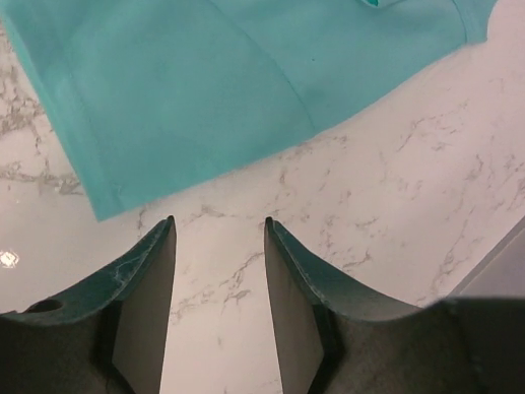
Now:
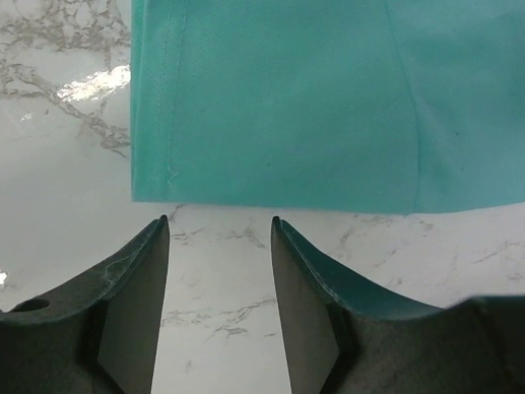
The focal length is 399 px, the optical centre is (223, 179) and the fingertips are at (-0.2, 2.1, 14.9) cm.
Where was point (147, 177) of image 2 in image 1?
[100, 198]
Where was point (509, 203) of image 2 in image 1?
[388, 91]
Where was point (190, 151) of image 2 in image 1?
[124, 166]
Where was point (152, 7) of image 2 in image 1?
[44, 77]
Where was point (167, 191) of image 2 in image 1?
[120, 202]
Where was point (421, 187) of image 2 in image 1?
[309, 111]
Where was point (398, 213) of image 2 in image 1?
[306, 139]
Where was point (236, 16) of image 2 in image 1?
[106, 56]
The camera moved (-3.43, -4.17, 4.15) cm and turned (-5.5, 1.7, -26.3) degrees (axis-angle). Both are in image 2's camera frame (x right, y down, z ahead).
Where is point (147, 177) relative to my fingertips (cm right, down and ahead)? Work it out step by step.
In image 1: (100, 198)
Lens distortion: small
Corrected for the turn = (100, 198) rotated by (5.5, -1.7, 26.3) degrees = (100, 101)
Shift in y = 101 - 177 = -76 px
Pixels from centre = 101 - 179 = -78 px
Depth = (focal length * move down - pixels from centre * move ahead) / shift = (399 * (-4.17) - (-78) * 4.15) / (-76) = (-1663.83 - (-323.7)) / (-76) = -1340.13 / (-76) = 17.6 cm
Right of the camera = (x - centre x) * depth / focal length = (147 - 223) * 17.6 / 399 = -3.4 cm
Down from the camera = (y - centre y) * depth / focal length = (177 - 179) * 17.6 / 399 = -0.1 cm
From the fingertips = (right, down, depth) - fingertips = (-3.4, -0.1, 17.6) - (-0.2, 2.1, 14.9) = (-3.2, -2.2, 2.7) cm
Between the fingers? no
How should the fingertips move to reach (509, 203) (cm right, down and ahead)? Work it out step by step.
In image 1: (388, 91)
Lens distortion: small
Corrected for the turn = (388, 91) rotated by (5.5, -1.7, 26.3) degrees = (408, 134)
Shift in x = 408 - 509 = -101 px
Pixels from centre = 408 - 223 = 185 px
Depth = (focal length * move right - pixels from centre * move ahead) / shift = (399 * (-3.43) - 185 * 4.15) / (-101) = (-1368.57 - 767.75) / (-101) = -2136.32 / (-101) = 21.2 cm
Right of the camera ~ 15.4 cm
Down from the camera ~ 1.3 cm
From the fingertips = (right, down, depth) - fingertips = (15.4, 1.3, 21.2) - (-0.2, 2.1, 14.9) = (15.6, -0.8, 6.3) cm
Between the fingers? no
